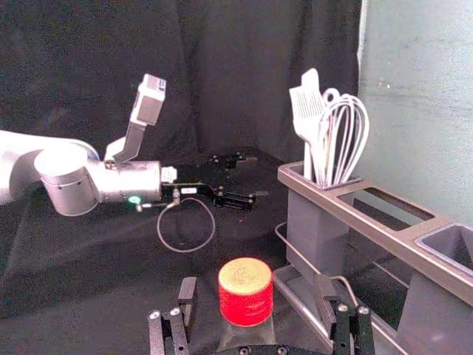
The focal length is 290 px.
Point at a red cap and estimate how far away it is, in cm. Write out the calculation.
Location: (245, 284)
Edge pixels: (244, 257), (247, 325)
Apparent size = √((247 − 244)² + (325 − 257)²) = 68 px
Physical size ≈ 3.5 cm
Distance from the camera = focal length × physical size ÷ apparent size = 290 × 3.5 ÷ 68 = 14.9 cm
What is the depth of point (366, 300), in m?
0.351
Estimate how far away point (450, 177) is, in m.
0.698
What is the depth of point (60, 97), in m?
0.708
